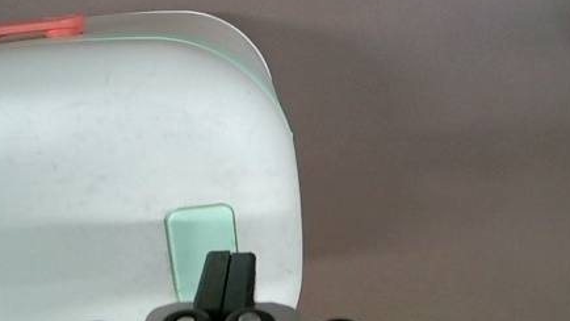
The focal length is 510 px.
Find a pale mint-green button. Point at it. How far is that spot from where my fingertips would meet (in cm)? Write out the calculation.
Where the fingertips would meet: pixel (235, 267), depth ≈ 15.5 cm
Pale mint-green button: pixel (196, 236), depth ≈ 18.7 cm
Ahead = object depth - fingertip depth = 18.7 - 15.5 = 3.2 cm
Right of the fingertips ≈ -1.7 cm
Down from the fingertips ≈ 0.0 cm
Straight-line distance = √(ahead² + right² + down²) = √(3.2² + (-1.7)² + 0.0²) = 3.6 cm
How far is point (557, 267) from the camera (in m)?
0.412
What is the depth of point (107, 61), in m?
0.181
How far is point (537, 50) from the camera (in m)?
0.363
